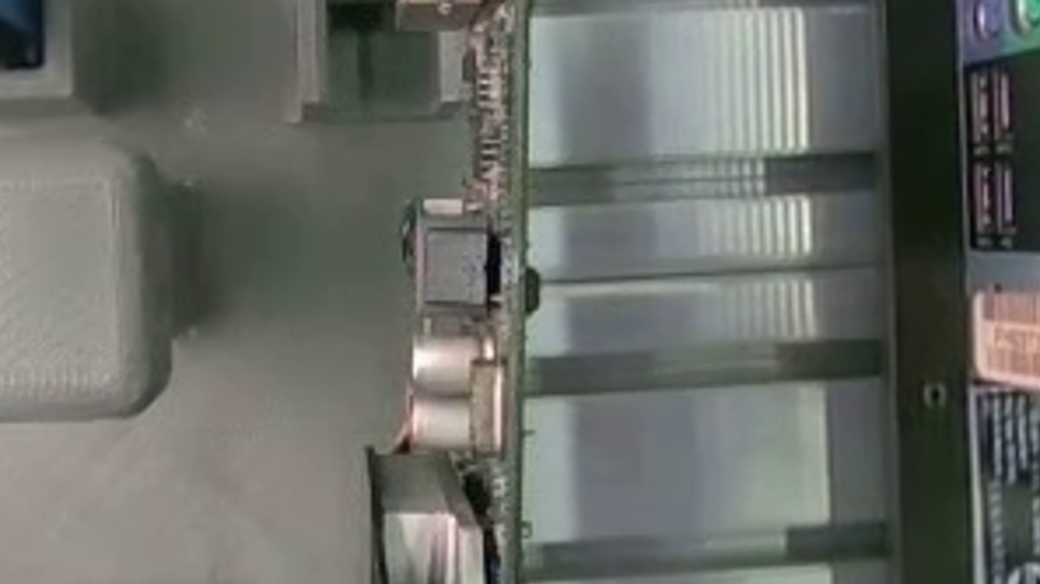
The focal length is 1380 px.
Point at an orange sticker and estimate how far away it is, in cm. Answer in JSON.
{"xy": [1024, 333], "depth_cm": 25.6}
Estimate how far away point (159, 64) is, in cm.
27.8
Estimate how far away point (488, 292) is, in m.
0.15
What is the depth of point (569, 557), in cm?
29.3
